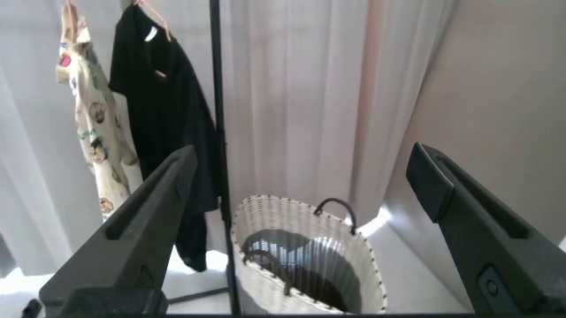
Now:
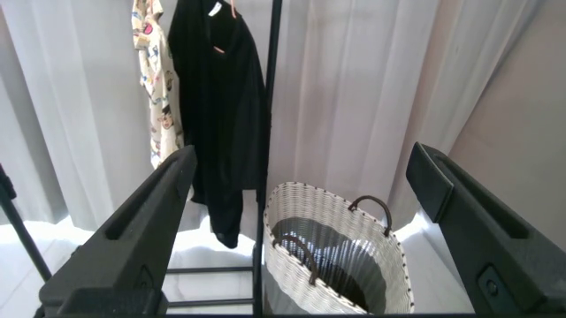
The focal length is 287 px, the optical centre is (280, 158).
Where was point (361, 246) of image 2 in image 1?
[331, 248]
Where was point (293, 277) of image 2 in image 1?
[268, 291]
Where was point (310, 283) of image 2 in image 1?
[286, 293]
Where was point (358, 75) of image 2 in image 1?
[305, 84]
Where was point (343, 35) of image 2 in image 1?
[285, 48]
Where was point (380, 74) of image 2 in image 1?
[326, 81]
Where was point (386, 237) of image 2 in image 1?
[353, 235]
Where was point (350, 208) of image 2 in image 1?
[316, 213]
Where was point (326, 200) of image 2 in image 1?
[292, 209]
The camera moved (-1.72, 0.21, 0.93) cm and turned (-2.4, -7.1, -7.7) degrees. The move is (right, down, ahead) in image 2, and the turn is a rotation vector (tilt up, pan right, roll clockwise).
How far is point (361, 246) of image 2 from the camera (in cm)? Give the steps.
In image 1: (331, 248)
Lens distortion: small
With the camera's turn undone = (331, 248) rotated by (2.4, 7.1, 7.7) degrees = (356, 246)
Parallax in x = 356 - 361 = -5 px, too small to triangulate
Estimated depth ≈ 96.6 cm
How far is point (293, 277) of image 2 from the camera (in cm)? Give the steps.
In image 1: (268, 291)
Lens distortion: small
With the camera's turn undone = (268, 291) rotated by (2.4, 7.1, 7.7) degrees = (287, 276)
Parallax in x = 287 - 293 = -6 px, too small to triangulate
Estimated depth ≈ 73.7 cm
